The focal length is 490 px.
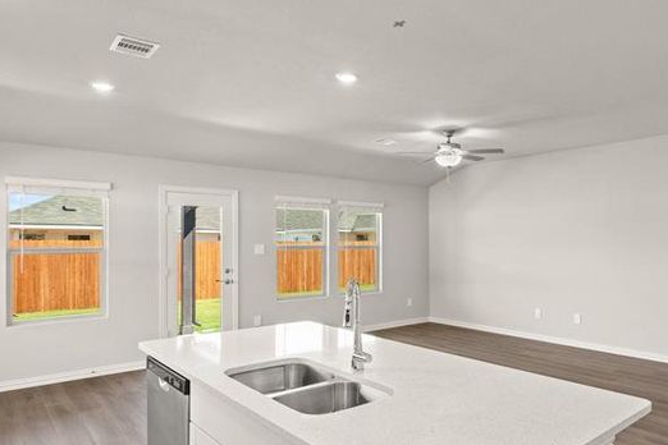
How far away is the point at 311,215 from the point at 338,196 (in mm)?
498

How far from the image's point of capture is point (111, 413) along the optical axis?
420 centimetres

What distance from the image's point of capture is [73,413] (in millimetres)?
4241

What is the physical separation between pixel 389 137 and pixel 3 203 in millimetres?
3815

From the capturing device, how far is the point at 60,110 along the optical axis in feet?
15.1

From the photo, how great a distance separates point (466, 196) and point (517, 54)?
466 cm

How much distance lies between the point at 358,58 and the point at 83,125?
9.82ft

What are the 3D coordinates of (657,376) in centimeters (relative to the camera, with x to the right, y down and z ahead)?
(323, 154, 450)

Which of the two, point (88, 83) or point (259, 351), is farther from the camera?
point (88, 83)

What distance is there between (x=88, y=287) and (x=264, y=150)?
235 centimetres

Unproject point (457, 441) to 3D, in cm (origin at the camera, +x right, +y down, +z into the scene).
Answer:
(35, 61, 131)

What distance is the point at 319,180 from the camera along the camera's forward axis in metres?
7.10

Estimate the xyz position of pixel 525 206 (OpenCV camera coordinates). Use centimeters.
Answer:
(271, -23, 663)

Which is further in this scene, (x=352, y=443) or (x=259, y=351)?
(x=259, y=351)

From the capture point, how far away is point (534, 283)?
21.3 ft

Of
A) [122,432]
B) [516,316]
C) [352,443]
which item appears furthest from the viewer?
[516,316]

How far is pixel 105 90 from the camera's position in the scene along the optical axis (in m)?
4.04

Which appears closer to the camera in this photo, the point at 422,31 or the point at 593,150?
the point at 422,31

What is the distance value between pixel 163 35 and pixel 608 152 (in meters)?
5.07

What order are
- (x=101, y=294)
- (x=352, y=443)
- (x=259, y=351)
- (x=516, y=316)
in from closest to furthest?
(x=352, y=443), (x=259, y=351), (x=101, y=294), (x=516, y=316)

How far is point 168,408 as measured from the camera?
91.7 inches

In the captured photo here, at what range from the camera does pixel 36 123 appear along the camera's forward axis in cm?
480

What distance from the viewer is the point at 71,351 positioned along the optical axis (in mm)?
5300
